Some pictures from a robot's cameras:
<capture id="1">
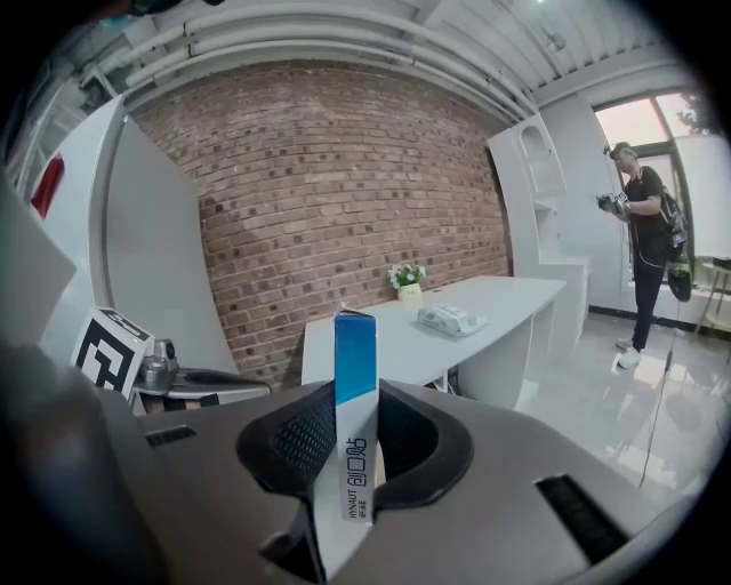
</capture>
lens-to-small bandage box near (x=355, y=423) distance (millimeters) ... 85
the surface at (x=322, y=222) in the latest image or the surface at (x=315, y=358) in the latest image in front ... surface at (x=315, y=358) in the latest image
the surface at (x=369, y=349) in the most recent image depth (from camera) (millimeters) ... 87
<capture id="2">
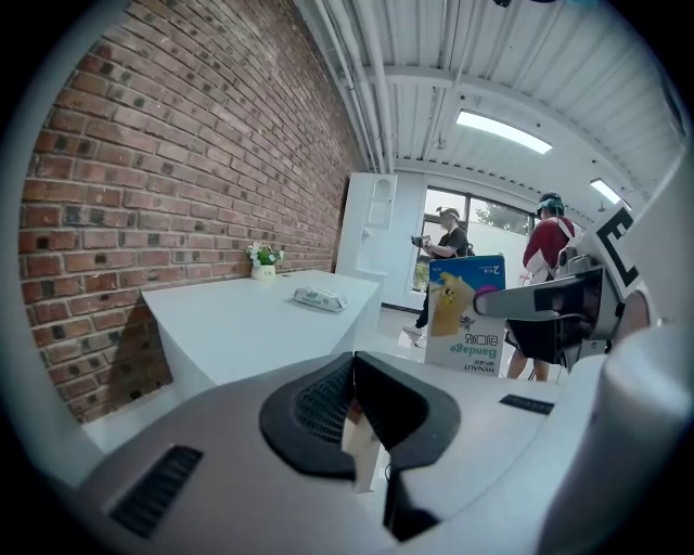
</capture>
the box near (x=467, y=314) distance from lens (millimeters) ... 159
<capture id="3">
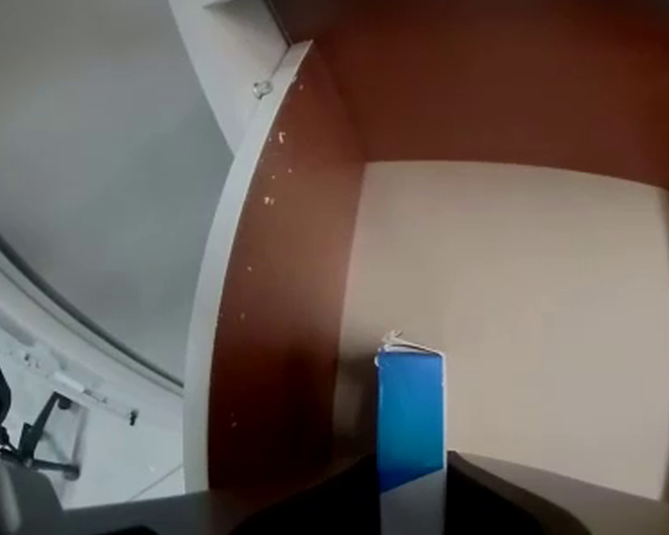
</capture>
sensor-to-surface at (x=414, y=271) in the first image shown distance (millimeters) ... 848
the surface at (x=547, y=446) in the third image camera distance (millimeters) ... 94
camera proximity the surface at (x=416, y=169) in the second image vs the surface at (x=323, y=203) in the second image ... surface at (x=323, y=203) in the second image
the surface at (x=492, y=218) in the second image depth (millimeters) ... 2762
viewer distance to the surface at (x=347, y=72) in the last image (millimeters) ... 132
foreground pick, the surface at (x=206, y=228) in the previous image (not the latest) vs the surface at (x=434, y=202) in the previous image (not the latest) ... surface at (x=206, y=228) in the previous image (not the latest)
